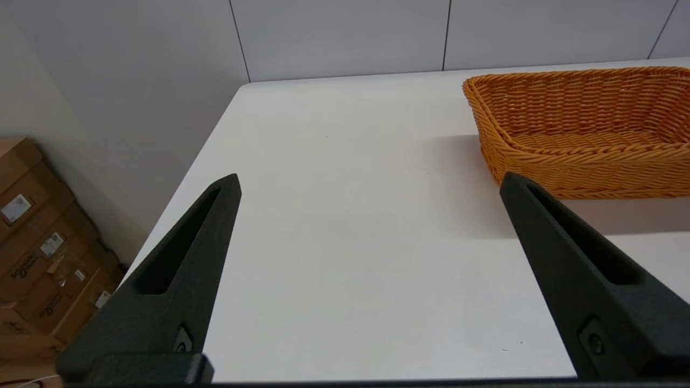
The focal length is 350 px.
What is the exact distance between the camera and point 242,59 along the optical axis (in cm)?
69.9

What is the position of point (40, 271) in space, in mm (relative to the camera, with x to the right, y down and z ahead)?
(-869, 205, 966)

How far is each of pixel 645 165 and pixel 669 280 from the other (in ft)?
0.364

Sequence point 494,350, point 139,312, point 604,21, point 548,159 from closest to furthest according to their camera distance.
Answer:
1. point 139,312
2. point 494,350
3. point 548,159
4. point 604,21

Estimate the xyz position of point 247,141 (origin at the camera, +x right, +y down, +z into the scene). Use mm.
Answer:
(-162, -89, 543)

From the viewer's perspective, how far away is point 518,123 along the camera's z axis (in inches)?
19.16

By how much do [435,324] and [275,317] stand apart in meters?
0.141

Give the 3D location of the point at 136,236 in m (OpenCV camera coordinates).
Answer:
(-0.697, 0.124, 1.122)

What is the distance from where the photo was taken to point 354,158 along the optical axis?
0.492 m

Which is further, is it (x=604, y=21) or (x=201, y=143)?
(x=201, y=143)

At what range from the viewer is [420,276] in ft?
1.100

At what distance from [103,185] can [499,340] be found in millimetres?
1079

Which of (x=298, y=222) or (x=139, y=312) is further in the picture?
(x=298, y=222)

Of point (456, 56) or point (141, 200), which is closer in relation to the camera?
point (456, 56)

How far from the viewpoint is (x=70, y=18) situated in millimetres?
658

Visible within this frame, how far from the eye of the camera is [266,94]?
67.3 centimetres

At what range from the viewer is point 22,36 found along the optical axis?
2.311 ft

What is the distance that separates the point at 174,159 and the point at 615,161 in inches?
35.46

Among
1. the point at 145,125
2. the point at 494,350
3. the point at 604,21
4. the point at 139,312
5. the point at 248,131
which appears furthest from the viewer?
the point at 145,125

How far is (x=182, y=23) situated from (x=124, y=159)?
0.427 meters

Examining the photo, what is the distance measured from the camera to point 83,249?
111.5 centimetres

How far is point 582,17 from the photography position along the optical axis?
63.4 cm
